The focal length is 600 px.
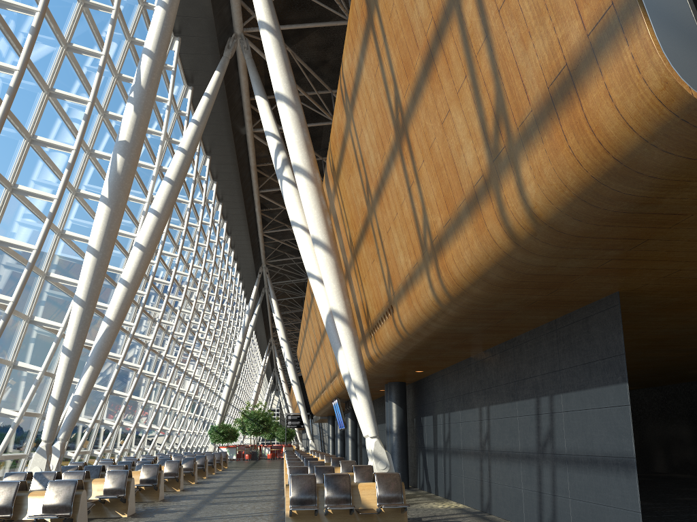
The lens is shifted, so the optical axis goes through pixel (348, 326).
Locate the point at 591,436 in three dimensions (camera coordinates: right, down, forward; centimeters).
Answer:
(302, 138, 746)

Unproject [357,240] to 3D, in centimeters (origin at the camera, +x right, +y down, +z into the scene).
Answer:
(17, -174, 1228)

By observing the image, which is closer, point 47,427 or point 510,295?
point 510,295

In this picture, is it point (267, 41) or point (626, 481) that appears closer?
point (626, 481)

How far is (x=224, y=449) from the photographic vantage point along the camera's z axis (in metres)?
44.7

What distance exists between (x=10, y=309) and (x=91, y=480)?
367 cm

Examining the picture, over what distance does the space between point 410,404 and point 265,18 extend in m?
11.0

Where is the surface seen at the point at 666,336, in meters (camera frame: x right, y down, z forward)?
(5.30, 0.17, 10.02)

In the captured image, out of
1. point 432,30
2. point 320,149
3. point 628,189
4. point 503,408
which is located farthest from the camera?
point 320,149

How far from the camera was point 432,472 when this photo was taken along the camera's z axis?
15.4m

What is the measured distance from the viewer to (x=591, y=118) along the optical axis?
3903 mm

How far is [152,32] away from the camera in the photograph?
13171 mm

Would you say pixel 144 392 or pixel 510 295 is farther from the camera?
pixel 144 392

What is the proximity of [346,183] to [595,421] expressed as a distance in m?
6.77

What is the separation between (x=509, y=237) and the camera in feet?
18.4

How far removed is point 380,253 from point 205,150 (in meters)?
18.6

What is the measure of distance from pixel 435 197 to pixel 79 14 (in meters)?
10.4

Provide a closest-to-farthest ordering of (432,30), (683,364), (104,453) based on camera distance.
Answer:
(432,30) < (683,364) < (104,453)

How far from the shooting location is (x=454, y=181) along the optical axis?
6425 millimetres

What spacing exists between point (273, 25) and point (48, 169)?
6.01 metres

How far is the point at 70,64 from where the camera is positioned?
1324cm

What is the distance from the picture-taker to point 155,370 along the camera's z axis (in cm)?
2821

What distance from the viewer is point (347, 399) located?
2503 cm
